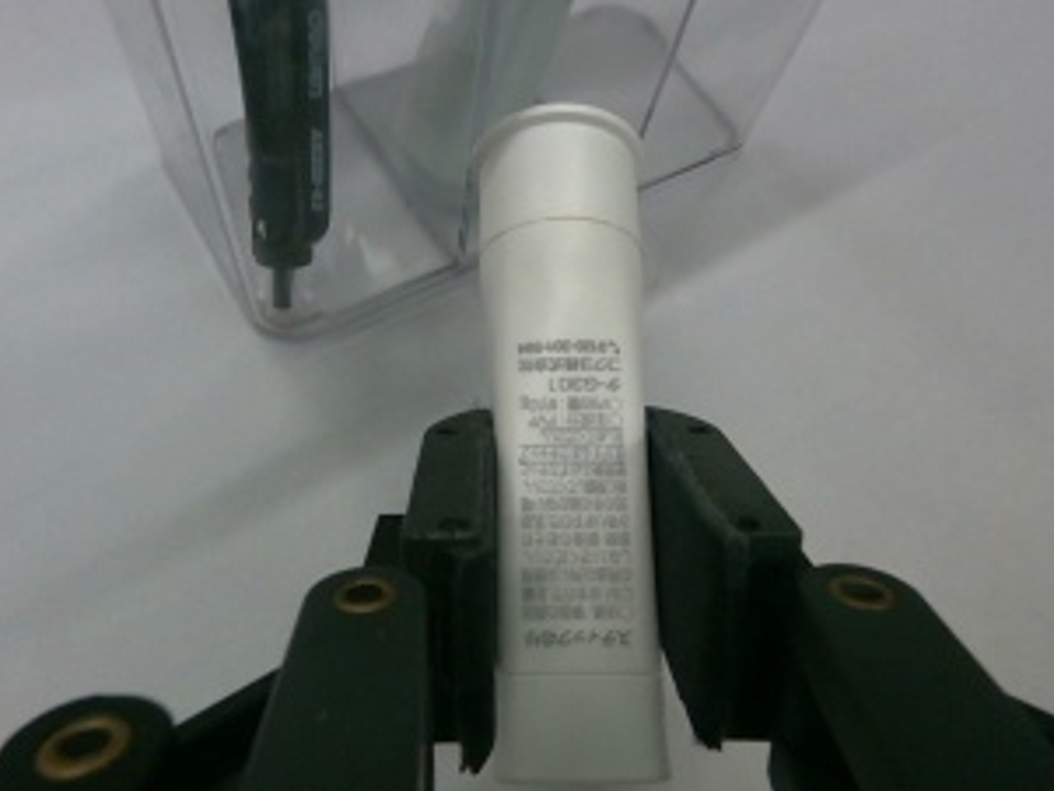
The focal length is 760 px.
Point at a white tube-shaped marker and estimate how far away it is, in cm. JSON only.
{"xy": [569, 435], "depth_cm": 8.0}
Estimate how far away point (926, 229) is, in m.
0.183
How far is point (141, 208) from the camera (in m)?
0.158
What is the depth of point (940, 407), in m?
0.160
